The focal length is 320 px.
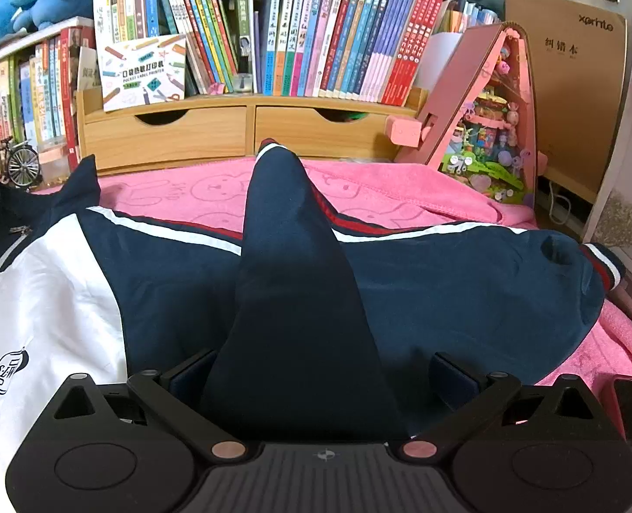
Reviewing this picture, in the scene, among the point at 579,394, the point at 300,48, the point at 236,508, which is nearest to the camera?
the point at 236,508

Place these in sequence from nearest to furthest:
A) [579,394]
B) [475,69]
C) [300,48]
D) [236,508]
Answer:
[236,508], [579,394], [475,69], [300,48]

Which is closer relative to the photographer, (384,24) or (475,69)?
(475,69)

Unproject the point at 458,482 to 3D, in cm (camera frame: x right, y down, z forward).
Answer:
(2.4, 3.7, 4.1)

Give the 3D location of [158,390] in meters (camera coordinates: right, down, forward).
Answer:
(-0.042, 0.035, 0.075)

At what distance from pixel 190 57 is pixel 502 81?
364 millimetres

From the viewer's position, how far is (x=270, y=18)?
1.111 ft

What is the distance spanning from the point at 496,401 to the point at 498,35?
0.350m

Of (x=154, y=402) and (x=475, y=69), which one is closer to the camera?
(x=154, y=402)

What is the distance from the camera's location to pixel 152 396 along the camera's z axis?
0.071 metres

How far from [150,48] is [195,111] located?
0.350 ft

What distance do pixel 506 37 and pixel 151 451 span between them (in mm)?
418

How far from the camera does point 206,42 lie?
1.081 ft

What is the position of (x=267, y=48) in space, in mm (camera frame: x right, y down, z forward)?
(-63, -266, 353)

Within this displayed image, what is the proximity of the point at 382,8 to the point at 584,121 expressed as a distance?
1.025 feet

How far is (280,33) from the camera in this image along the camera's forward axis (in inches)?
13.60

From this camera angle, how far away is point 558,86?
284 mm

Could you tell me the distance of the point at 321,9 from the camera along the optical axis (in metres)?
0.335

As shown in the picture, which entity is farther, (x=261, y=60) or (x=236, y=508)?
(x=261, y=60)

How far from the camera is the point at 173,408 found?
0.067 meters

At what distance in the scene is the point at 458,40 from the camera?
0.343 metres

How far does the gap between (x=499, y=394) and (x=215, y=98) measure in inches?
15.52

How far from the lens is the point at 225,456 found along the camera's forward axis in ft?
0.171
